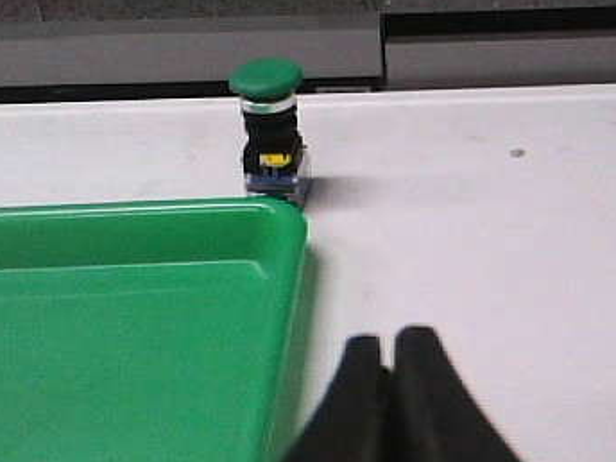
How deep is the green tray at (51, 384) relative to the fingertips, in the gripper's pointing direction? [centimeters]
That'd be 21.6 centimeters.

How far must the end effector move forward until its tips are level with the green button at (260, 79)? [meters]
Still 0.336 meters.

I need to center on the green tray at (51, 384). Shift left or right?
Left.

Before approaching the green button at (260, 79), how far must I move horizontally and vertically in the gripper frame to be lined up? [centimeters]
The gripper should go 6.9 centimeters left and 4.9 centimeters down.

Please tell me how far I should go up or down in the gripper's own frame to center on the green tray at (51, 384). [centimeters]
The TCP, moving up or down in the tool frame to center on the green tray at (51, 384), needs to go 14.8 centimeters down.

